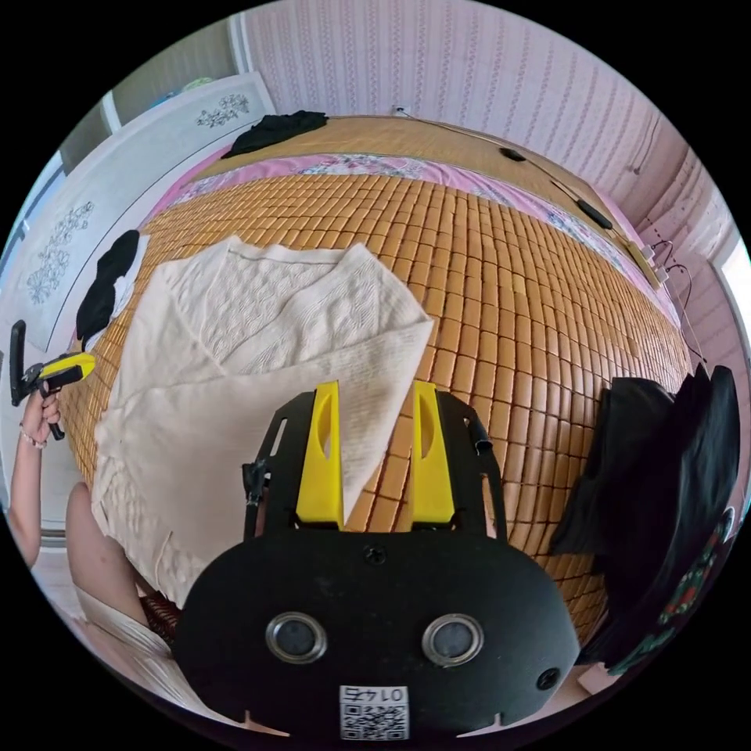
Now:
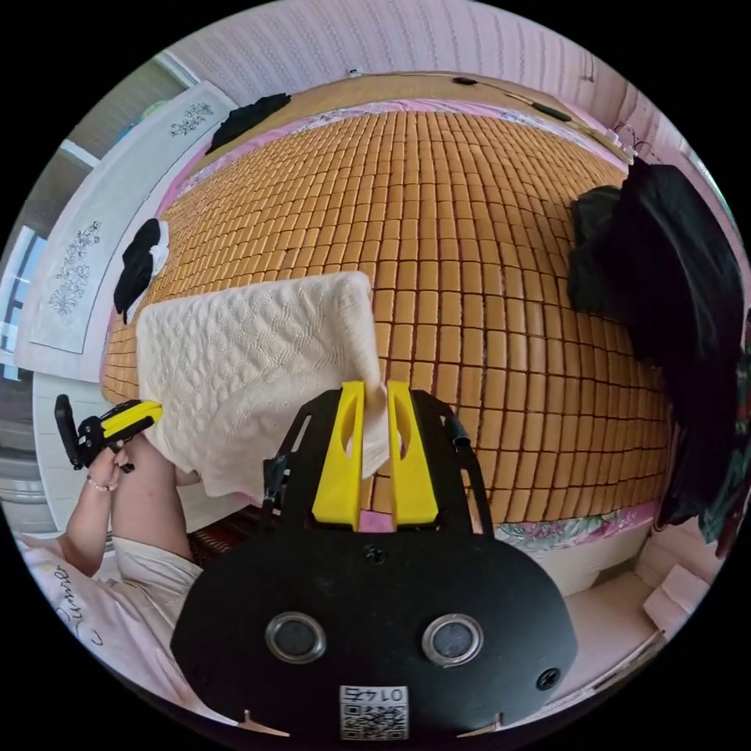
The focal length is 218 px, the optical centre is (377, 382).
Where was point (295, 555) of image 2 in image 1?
on the gripper
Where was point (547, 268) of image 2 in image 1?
[544, 511]
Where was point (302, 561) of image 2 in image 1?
on the gripper
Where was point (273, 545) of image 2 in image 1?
on the gripper
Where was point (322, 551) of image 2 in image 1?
on the gripper
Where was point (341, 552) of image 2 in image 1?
on the gripper
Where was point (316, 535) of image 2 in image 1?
on the gripper
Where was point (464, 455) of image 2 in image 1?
on the gripper
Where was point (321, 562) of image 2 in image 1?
on the gripper
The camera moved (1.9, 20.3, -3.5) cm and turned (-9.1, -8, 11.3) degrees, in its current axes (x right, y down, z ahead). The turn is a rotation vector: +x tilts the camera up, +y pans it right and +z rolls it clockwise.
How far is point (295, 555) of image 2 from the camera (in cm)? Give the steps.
In image 1: it moves with the camera, so can't triangulate
Depth by eye ≈ 4.2 cm
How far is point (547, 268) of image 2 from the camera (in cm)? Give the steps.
In image 1: (544, 511)
Lens distortion: too large to triangulate
Depth by eye ≈ 19.0 cm
